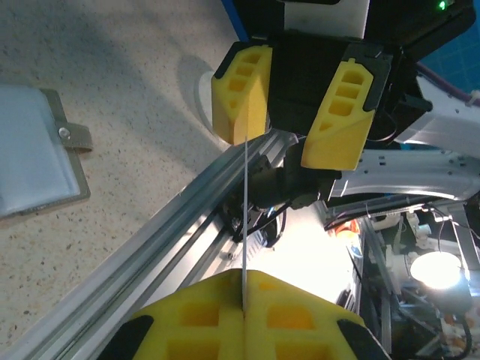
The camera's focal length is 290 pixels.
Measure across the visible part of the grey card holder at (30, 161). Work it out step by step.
True size ≈ 10.7 cm
Edge pixels: (46, 88), (46, 209)
Size in pixels = 209 − 88 = 121 px
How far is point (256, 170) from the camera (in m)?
0.535
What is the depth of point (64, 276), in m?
0.238
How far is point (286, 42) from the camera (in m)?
0.185
